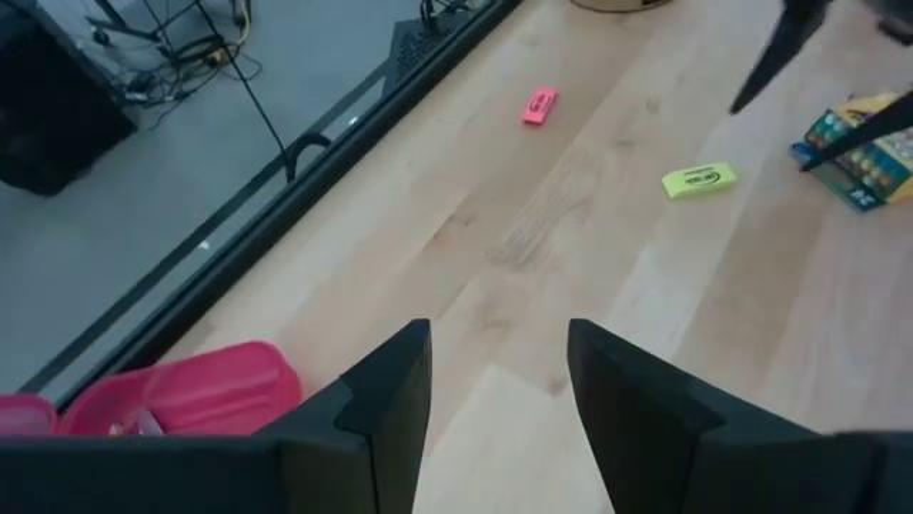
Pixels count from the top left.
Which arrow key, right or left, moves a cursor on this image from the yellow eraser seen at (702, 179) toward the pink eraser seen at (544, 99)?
Left.
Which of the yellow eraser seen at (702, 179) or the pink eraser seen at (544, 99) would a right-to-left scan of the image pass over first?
The yellow eraser.
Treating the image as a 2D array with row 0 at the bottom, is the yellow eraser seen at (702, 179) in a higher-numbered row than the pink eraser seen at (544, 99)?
No.
